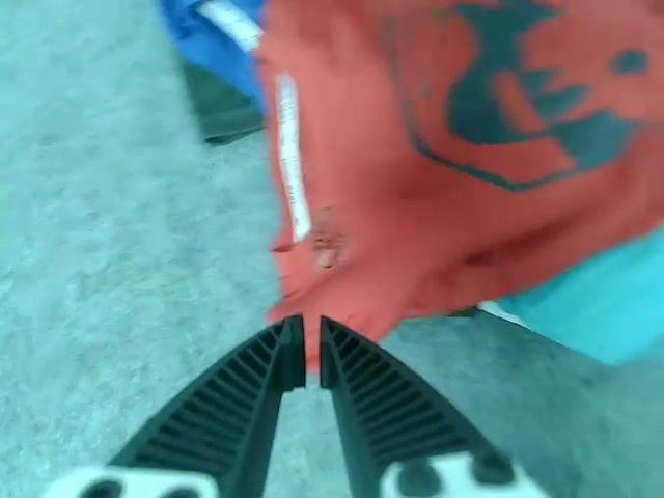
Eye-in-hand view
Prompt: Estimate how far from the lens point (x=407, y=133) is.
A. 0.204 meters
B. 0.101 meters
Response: A.

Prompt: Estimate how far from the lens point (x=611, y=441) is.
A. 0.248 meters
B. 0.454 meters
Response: A.

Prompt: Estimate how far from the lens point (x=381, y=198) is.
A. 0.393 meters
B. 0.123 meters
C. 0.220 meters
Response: C.

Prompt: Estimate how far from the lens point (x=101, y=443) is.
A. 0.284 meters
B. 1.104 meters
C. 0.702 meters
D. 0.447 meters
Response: A.

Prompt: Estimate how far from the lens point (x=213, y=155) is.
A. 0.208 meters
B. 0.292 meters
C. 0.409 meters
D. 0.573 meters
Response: B.

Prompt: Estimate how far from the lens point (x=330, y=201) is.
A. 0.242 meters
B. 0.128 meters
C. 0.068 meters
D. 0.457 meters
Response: A.

